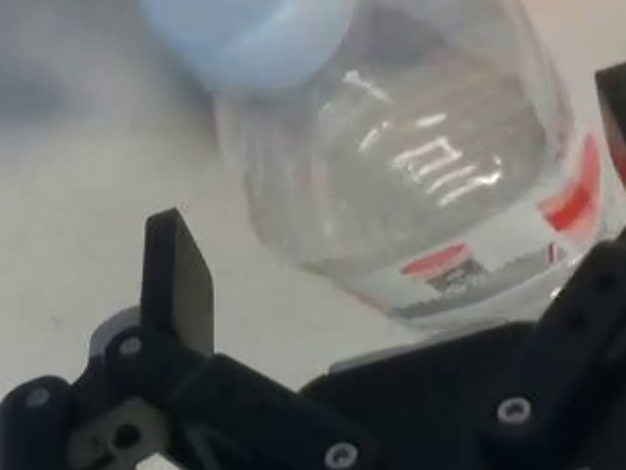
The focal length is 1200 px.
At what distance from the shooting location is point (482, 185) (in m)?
0.228

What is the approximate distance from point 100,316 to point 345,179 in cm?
19.8

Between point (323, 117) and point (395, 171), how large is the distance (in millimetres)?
19

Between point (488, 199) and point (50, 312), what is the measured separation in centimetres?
19.6

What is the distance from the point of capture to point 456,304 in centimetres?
27.7

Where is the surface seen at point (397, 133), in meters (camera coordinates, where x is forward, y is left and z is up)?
(0.214, -0.015, 0.018)

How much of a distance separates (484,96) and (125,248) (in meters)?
0.161

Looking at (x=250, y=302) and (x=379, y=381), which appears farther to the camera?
(x=250, y=302)

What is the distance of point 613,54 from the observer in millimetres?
319

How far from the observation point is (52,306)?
380mm

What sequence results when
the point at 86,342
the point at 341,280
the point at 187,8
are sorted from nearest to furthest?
the point at 187,8 → the point at 341,280 → the point at 86,342

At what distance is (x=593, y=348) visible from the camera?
0.141 meters

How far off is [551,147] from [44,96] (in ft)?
0.355

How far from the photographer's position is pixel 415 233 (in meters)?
0.233

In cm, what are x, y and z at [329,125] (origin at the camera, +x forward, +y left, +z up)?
(21.0, -0.3, 1.9)

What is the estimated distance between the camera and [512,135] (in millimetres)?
224

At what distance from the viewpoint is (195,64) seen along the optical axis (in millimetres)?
190

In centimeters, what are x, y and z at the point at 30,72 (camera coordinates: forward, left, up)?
(25.3, 5.9, 3.4)

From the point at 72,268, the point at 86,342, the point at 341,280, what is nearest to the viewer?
the point at 341,280

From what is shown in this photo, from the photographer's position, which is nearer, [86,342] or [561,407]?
[561,407]

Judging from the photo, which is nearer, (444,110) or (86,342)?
(444,110)

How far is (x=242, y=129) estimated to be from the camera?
22.2 centimetres
